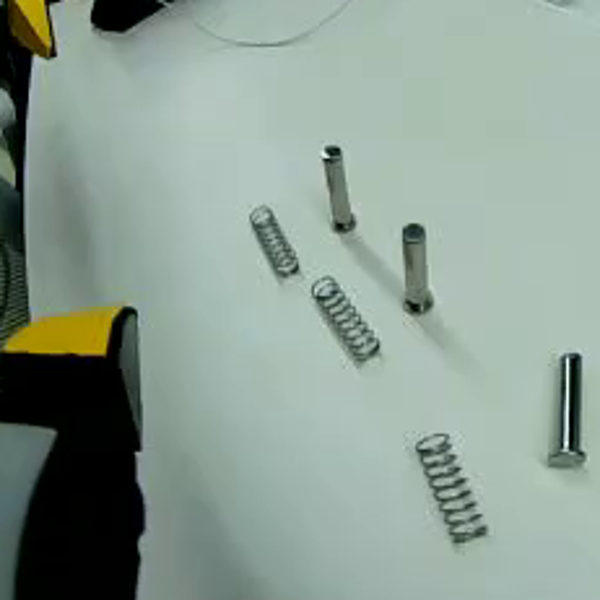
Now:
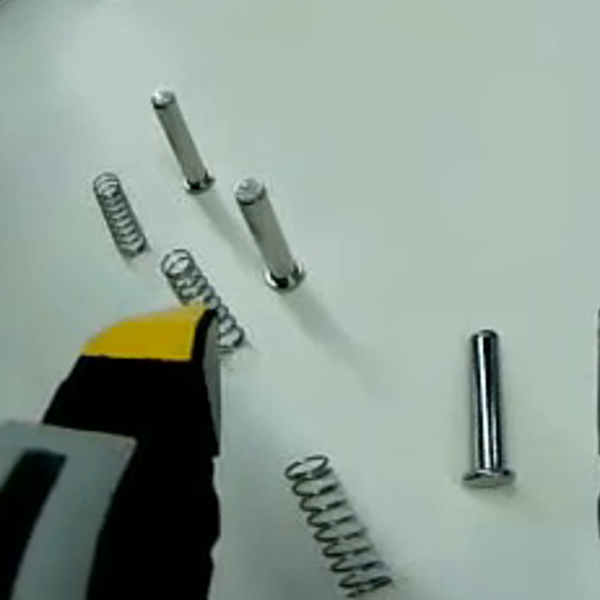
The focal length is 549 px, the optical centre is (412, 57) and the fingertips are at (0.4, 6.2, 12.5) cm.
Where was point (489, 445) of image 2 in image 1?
[568, 435]
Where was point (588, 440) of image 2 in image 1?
out of view
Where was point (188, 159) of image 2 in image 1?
[339, 204]
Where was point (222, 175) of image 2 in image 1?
[366, 219]
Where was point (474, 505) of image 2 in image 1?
[555, 480]
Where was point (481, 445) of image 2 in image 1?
[562, 435]
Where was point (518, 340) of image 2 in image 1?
[597, 361]
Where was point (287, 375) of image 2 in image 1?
[414, 377]
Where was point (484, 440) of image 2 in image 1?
[565, 431]
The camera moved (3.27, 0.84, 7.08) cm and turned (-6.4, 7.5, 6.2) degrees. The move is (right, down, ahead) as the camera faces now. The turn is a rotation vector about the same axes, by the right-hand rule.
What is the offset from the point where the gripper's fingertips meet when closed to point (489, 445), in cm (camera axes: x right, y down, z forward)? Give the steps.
In image 1: (568, 435)
Lens distortion: too large to triangulate
Depth ~ 14.1 cm
Right of the camera ~ 2.4 cm
Down from the camera ~ 12.3 cm
From the fingertips = (right, down, depth) - fingertips = (2.4, 12.3, 14.1) - (0.4, 6.2, 12.5) = (2.0, 6.1, 1.6) cm
Would closing now pinch that exact spot? no
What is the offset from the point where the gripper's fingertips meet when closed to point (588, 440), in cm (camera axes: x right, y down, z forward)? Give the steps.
In image 1: out of view, so can't triangulate
Depth ~ 14.6 cm
Right of the camera ~ 6.0 cm
Down from the camera ~ 13.0 cm
From the fingertips = (right, down, depth) - fingertips = (6.0, 13.0, 14.6) - (0.4, 6.2, 12.5) = (5.6, 6.8, 2.1) cm
Would closing now pinch that exact spot? no
